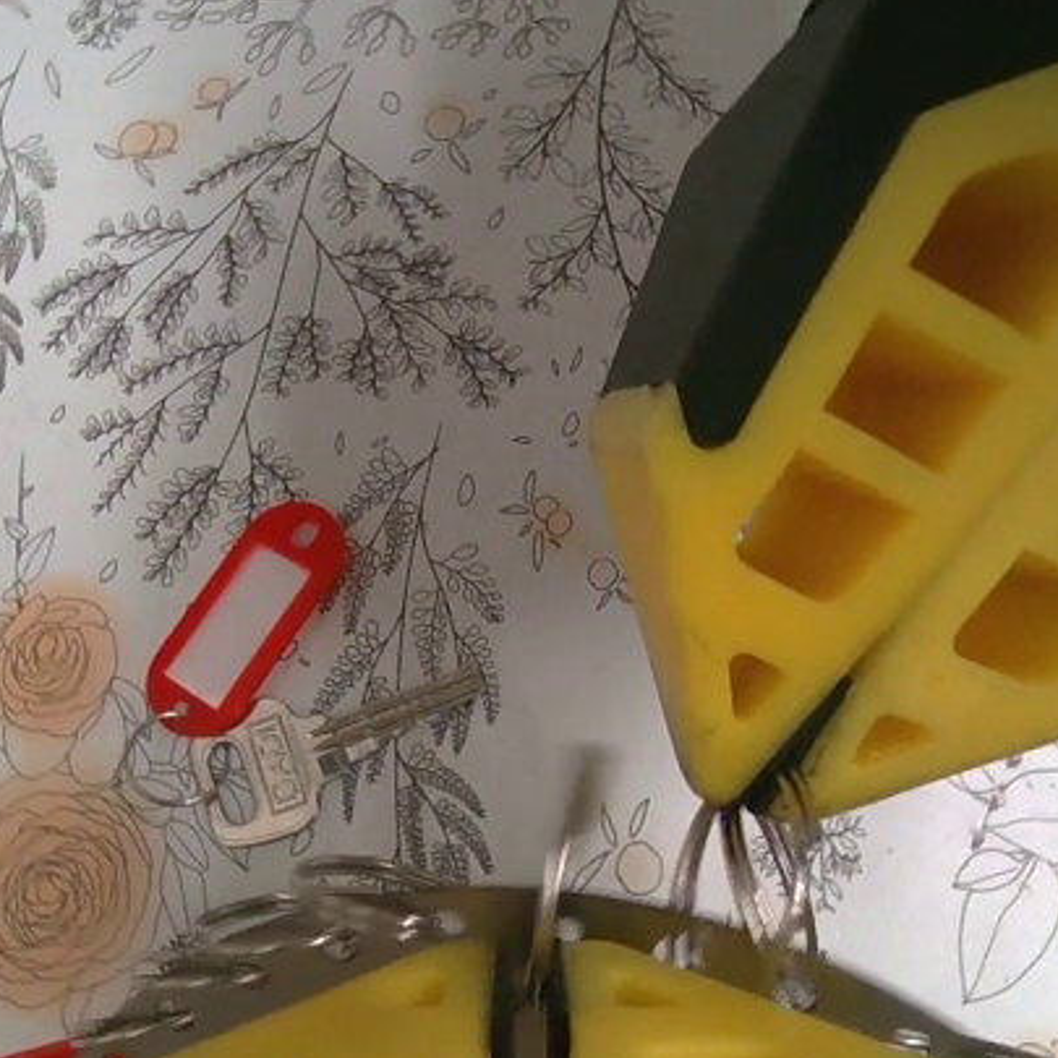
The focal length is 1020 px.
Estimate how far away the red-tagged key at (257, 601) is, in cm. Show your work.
Real size ≈ 4.8 cm
Edge pixels: (170, 730), (320, 510)
Size in pixels = √((320 − 170)² + (730 − 510)²) = 266 px
Depth = focal length × real size / size in pixels = 1020 × 4.8 / 266 = 18.4 cm
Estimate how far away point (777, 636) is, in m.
0.081
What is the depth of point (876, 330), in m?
0.072
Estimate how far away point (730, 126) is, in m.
0.081
